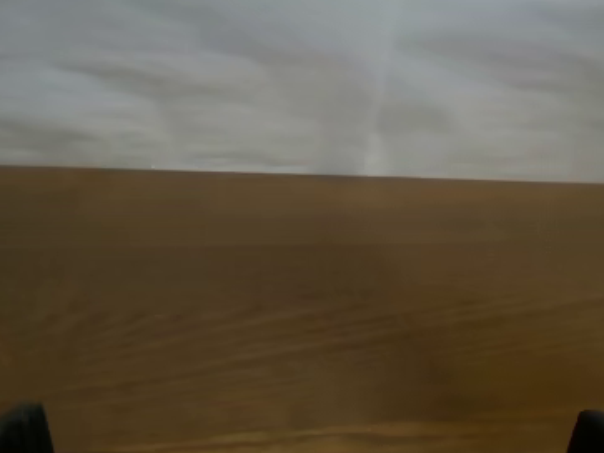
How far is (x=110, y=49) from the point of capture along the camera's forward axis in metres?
0.557

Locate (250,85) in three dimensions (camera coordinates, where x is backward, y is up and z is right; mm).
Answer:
(-604, 156, -57)

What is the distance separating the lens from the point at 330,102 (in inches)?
24.92

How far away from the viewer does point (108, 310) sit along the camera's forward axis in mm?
396

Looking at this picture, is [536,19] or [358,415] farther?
[536,19]

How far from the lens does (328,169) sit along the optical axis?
676 mm

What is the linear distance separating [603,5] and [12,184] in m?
0.694

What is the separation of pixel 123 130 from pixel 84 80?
65mm

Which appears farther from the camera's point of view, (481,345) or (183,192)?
(183,192)

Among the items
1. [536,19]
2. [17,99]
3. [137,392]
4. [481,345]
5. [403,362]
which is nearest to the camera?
[137,392]

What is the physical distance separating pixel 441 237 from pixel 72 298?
36.0 centimetres

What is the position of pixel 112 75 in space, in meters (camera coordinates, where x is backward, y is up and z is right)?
(-0.570, 0.158, -0.199)

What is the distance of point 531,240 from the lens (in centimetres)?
58.8

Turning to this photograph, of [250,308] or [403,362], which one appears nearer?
[403,362]

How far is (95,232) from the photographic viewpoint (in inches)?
19.24

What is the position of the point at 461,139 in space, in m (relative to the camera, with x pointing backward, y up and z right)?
(-0.692, 0.111, 0.205)

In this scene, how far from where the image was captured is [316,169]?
67.2cm

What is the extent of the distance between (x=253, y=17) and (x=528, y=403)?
0.448 meters

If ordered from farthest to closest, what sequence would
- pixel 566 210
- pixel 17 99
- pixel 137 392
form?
pixel 566 210
pixel 17 99
pixel 137 392

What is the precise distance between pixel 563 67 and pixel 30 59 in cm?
61.1

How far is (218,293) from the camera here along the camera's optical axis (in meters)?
0.429

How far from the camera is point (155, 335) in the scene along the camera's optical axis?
37.8 centimetres

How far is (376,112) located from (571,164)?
30.7 cm
